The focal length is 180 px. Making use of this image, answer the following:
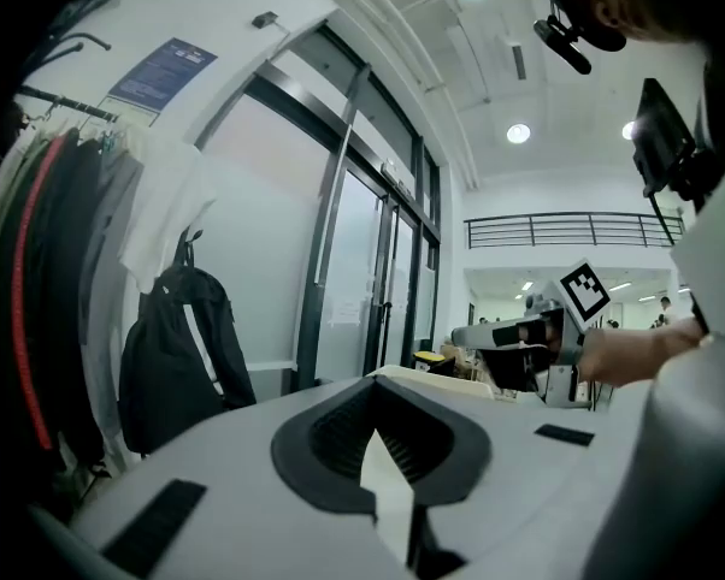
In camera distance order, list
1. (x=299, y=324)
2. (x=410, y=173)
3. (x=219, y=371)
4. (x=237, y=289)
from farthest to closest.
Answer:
(x=410, y=173)
(x=299, y=324)
(x=237, y=289)
(x=219, y=371)

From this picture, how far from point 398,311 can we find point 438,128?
3612 mm

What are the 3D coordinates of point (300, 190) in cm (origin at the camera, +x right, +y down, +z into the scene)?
(-45.9, -72.5, 119.4)

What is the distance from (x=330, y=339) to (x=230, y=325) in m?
0.989

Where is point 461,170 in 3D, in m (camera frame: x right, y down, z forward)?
(2.428, -2.968, 3.605)

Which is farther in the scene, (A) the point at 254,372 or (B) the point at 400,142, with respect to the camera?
(B) the point at 400,142

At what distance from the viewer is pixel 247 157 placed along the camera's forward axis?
2.876ft

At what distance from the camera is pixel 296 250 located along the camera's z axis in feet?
3.967

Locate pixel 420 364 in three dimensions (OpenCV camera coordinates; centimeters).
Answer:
(83.1, 106.9, 241.9)

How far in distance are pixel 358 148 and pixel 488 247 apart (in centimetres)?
369.0

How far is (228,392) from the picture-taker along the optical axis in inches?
15.85

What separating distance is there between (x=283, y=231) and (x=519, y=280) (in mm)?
5105

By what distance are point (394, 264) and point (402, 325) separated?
832 millimetres

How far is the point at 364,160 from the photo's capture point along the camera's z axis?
154.9cm

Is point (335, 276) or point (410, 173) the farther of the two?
point (410, 173)

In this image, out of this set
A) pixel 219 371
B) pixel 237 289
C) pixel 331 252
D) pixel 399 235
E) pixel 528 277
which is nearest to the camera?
pixel 219 371

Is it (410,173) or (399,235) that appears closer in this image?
(399,235)

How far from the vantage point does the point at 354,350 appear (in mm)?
1635

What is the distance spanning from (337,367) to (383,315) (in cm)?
70.5

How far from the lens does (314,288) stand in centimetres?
123.7

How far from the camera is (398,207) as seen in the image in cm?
204.2

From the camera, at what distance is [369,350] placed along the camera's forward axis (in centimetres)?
175.5

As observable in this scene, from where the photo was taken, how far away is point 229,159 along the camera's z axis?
799mm
